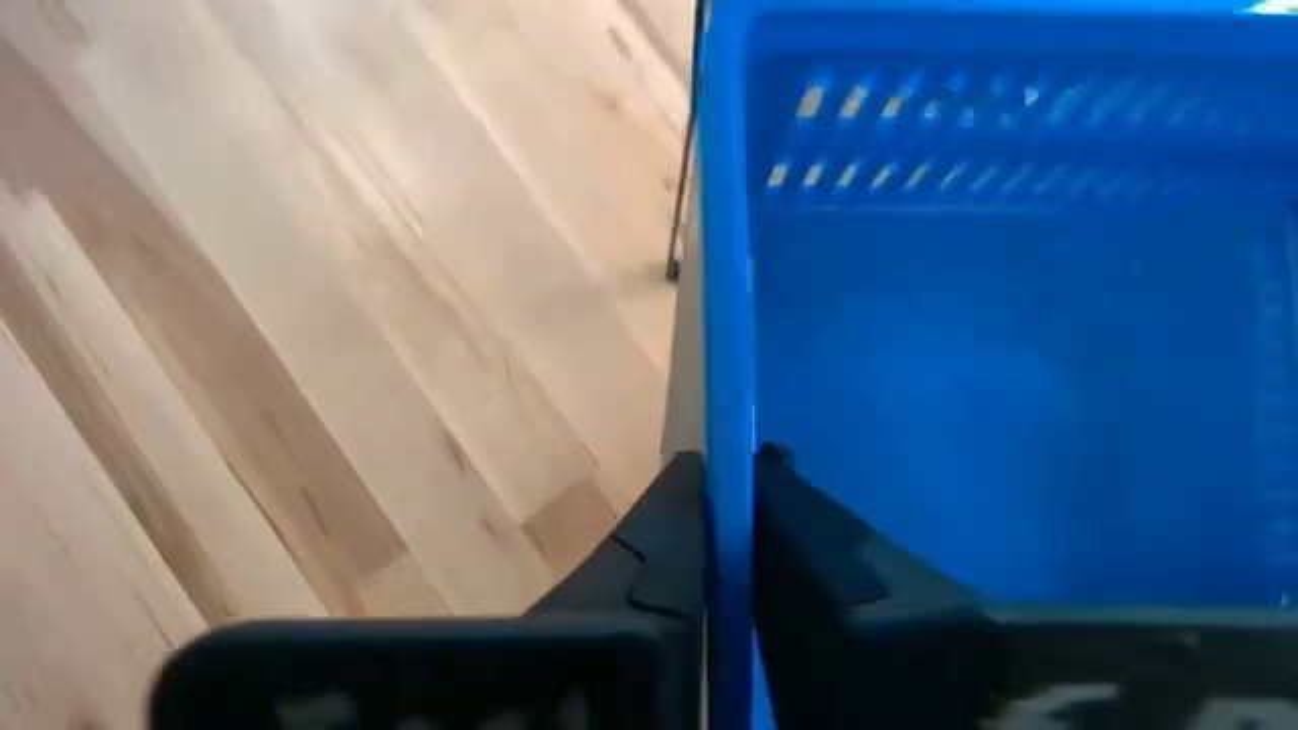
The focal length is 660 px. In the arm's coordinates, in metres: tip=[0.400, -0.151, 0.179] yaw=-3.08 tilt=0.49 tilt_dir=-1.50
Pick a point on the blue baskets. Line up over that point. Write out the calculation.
Blue baskets: at (1015, 345)
Where the gripper would land: (686, 462)
Error right in the image ≈ 0.072 m
Error up in the image ≈ 0.029 m
Image right, in the arm's axes = (cos(yaw), sin(yaw)) = (cos(-3.08), sin(-3.08)) = (-0.998, -0.062)
Image up, in the arm's axes = (-sin(yaw), cos(yaw)) = (0.062, -0.998)
Move = error right · image right + error up · image up = 0.072 · (-0.998, -0.062) + 0.029 · (0.062, -0.998) = (-0.070, -0.033) m
Target = tip + move = (0.400, -0.151) + (-0.070, -0.033) = (0.330, -0.184) m
Length of the move = √((-0.070)² + (-0.033)²) = 0.077 m
Lined up before moving (within 0.02 m)? 0.077 ≥ 0.02, so no
